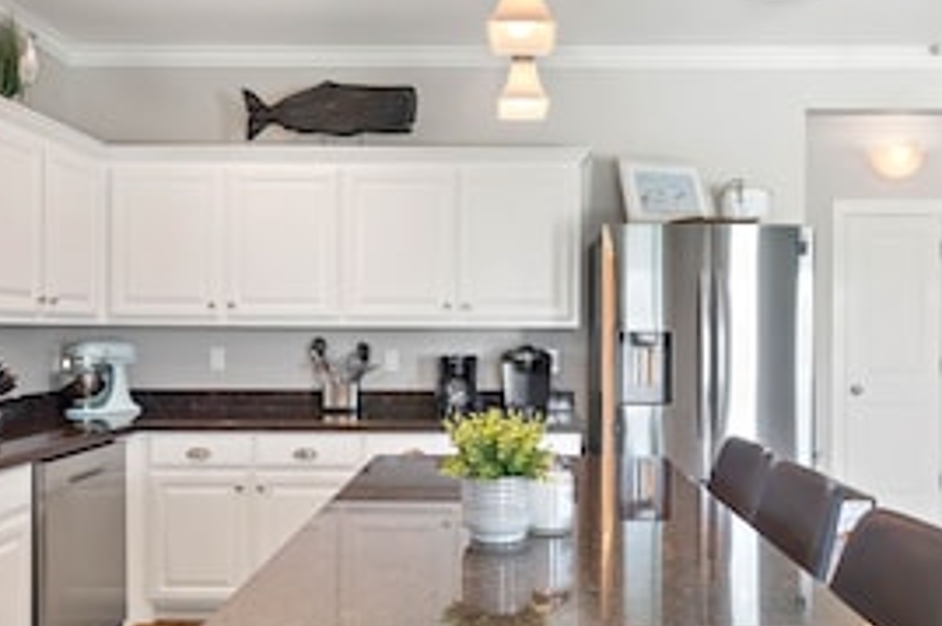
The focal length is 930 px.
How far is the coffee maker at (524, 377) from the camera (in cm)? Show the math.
Endpoints: (529, 344), (529, 418)
Actual span ≈ 35.0 cm
Span in the image = 418 − 344 = 74 px
Distance from the camera = focal length × actual span / span in the image = 930 × 35.0 / 74 = 439.9 cm
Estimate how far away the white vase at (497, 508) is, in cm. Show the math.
Endpoints: (497, 477), (497, 549)
Actual span ≈ 12.5 cm
Span in the image = 549 − 477 = 72 px
Distance from the camera = focal length × actual span / span in the image = 930 × 12.5 / 72 = 161.5 cm
